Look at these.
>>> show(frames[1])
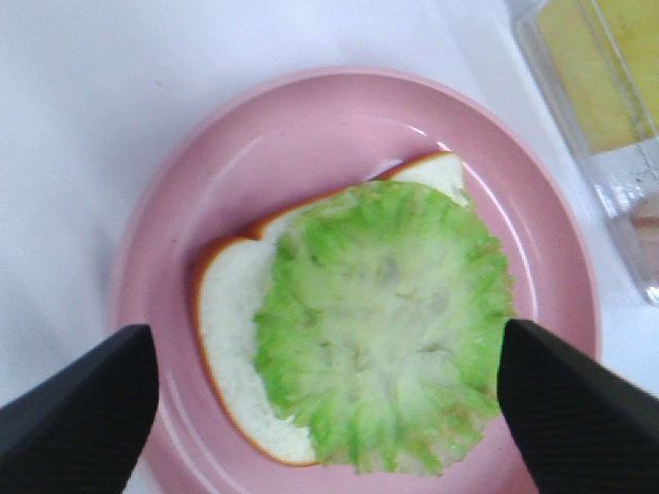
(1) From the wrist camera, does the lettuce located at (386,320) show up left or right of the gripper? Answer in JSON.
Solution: {"answer": "right"}
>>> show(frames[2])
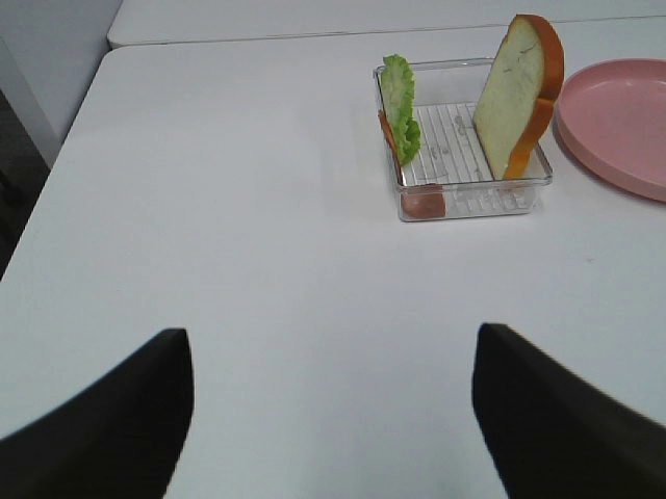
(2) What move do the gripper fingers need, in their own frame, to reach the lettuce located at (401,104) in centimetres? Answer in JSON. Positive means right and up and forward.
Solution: {"right_cm": 7.1, "up_cm": 0.8, "forward_cm": 38.9}
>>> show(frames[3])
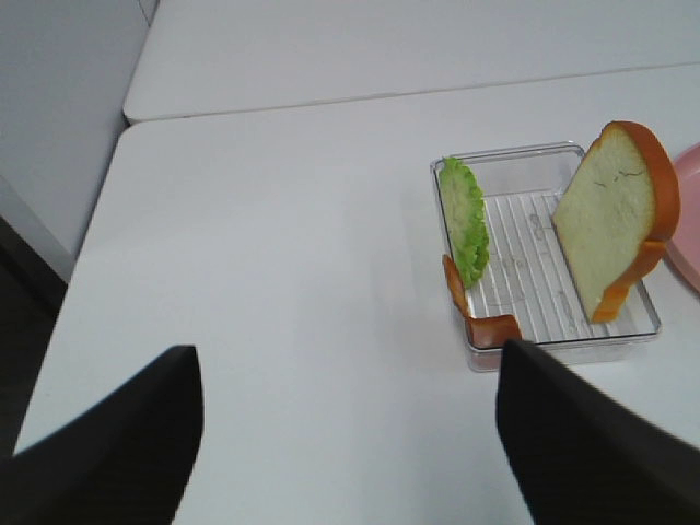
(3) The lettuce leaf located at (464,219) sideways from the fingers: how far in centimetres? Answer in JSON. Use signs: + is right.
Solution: {"right_cm": 9.6}
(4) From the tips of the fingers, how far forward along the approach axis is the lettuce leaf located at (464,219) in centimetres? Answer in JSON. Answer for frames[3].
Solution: {"answer_cm": 30.0}
